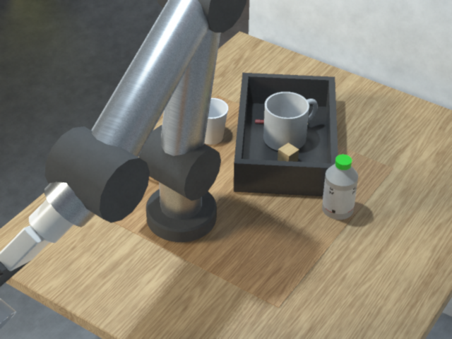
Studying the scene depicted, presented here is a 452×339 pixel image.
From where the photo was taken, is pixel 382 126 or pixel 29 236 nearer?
pixel 29 236

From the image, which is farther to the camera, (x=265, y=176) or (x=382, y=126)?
(x=382, y=126)

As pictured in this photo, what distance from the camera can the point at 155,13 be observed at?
3.60 meters

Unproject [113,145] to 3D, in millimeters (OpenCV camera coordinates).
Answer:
(-160, -35, 1290)

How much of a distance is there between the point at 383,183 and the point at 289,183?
19.9 centimetres

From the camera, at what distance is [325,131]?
76.13 inches

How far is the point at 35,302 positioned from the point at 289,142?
0.99 metres

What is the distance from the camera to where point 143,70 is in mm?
1349

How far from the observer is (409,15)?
1998mm

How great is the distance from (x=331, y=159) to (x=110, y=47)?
183.1 cm

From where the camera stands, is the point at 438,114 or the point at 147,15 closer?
the point at 438,114

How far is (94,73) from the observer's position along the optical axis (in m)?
3.29

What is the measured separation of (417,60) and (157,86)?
89.6cm

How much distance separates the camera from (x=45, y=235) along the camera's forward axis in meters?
1.30

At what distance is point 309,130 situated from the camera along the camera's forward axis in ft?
6.35

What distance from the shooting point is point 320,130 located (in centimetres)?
193.5

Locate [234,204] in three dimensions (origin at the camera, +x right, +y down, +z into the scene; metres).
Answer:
(0.017, 0.068, 1.766)
